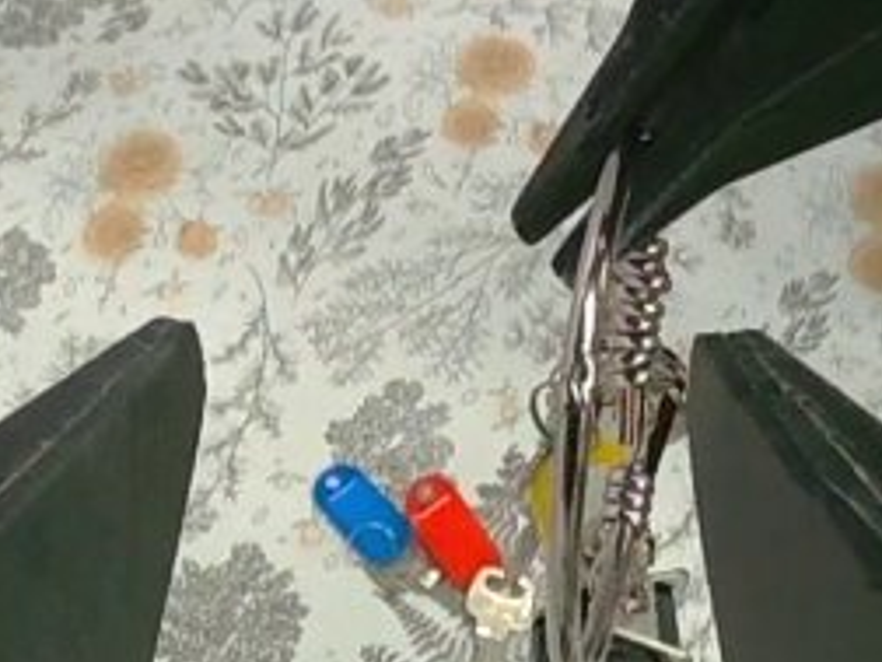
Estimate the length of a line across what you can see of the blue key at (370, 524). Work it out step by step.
True span ≈ 4.7 cm
Edge pixels: (320, 474), (401, 556)
Apparent span = √((401 - 320)² + (556 - 474)²) = 115 px
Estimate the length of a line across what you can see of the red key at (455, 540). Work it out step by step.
True span ≈ 4.1 cm
Edge pixels: (414, 485), (479, 572)
Apparent span = √((479 - 414)² + (572 - 485)²) = 109 px
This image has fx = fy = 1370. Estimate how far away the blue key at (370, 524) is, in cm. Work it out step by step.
Distance from the camera = focal length · true span / apparent span = 1370 · 4.7 / 115 = 56.0 cm
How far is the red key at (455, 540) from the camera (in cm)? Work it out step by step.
Distance from the camera = focal length · true span / apparent span = 1370 · 4.1 / 109 = 51.5 cm
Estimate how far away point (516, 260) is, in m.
0.621
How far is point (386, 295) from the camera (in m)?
0.608
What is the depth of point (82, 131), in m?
0.667
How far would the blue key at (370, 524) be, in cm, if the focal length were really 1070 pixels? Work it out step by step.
Distance from the camera = focal length · true span / apparent span = 1070 · 4.7 / 115 = 43.7 cm
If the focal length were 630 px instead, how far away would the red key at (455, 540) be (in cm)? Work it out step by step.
Distance from the camera = focal length · true span / apparent span = 630 · 4.1 / 109 = 23.7 cm
